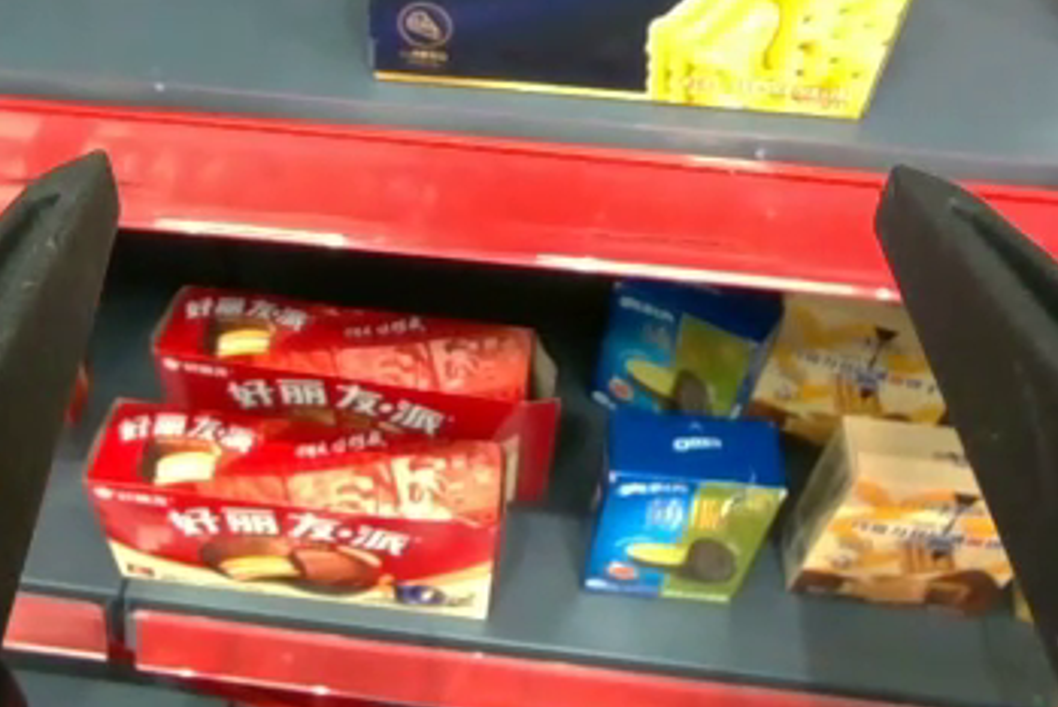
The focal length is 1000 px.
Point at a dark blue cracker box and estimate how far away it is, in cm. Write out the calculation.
Position in the image: (692, 480)
Endpoints: (600, 498), (775, 517)
Apparent size = sqrt((775 - 600)^2 + (517 - 498)^2) = 176 px
Actual size: about 8.4 cm
Depth = focal length * actual size / apparent size = 1000 * 8.4 / 176 = 47.7 cm
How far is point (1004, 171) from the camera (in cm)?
27.2
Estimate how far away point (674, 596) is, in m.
0.534
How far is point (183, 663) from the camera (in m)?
0.562
